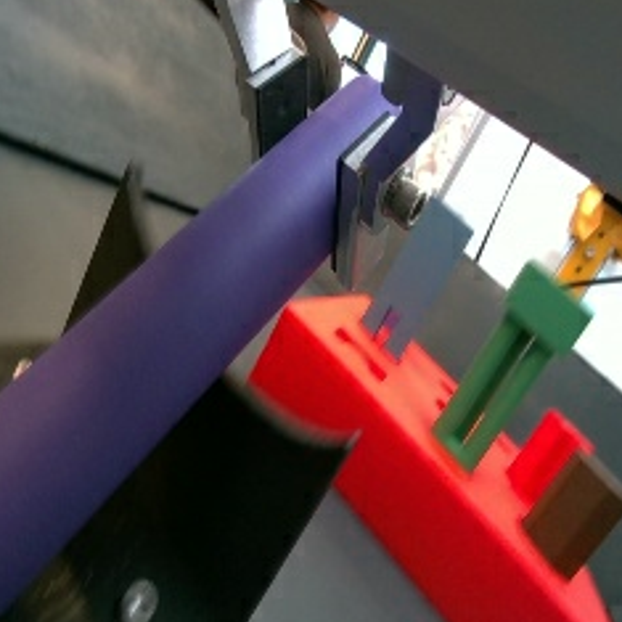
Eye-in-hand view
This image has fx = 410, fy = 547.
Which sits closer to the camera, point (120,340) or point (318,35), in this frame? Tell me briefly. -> Closer: point (120,340)
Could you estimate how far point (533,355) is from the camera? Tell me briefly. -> Maybe 245 millimetres.
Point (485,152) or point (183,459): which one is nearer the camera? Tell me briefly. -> Point (183,459), I think.
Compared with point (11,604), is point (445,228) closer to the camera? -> no
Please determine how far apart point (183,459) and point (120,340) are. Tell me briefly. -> I get 53 millimetres.
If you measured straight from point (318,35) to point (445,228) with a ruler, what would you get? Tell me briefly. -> It comes to 1494 millimetres.
